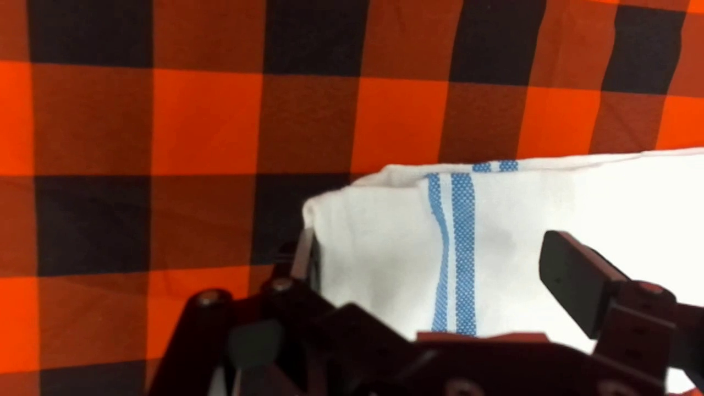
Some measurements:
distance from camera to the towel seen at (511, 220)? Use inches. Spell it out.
Seven inches
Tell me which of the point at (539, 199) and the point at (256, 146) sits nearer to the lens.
The point at (256, 146)
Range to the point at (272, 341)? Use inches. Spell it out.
Four inches
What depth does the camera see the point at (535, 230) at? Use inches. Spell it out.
Eight inches
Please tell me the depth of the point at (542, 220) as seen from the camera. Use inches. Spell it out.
Eight inches
